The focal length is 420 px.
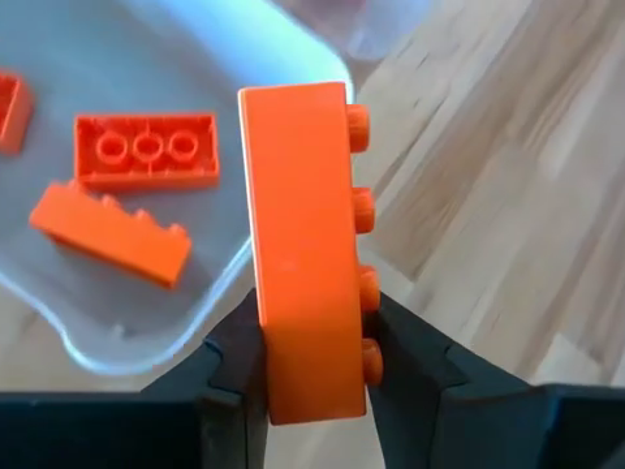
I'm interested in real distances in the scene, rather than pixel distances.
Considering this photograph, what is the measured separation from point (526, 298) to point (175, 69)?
0.237 metres

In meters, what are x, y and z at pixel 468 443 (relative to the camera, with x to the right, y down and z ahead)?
(0.023, 0.031, 0.063)

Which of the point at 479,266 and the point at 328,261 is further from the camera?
the point at 479,266

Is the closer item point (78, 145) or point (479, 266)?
point (78, 145)

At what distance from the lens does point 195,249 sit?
20.8 centimetres

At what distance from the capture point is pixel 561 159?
0.285 m

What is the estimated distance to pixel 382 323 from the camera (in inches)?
3.57

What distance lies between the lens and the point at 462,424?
65mm

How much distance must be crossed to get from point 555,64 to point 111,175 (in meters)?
0.297

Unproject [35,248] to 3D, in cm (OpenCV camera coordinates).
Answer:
(-13.1, 0.6, 19.0)

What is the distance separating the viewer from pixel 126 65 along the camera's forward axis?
21.7 centimetres

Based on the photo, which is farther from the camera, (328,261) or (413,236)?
(413,236)

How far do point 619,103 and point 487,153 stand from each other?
119mm

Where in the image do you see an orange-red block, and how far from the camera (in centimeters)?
(305, 248), 8.3 centimeters

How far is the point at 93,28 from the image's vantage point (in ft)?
0.707

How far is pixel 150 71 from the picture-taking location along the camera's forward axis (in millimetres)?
220

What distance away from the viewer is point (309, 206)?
0.270 feet

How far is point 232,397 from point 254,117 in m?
0.050
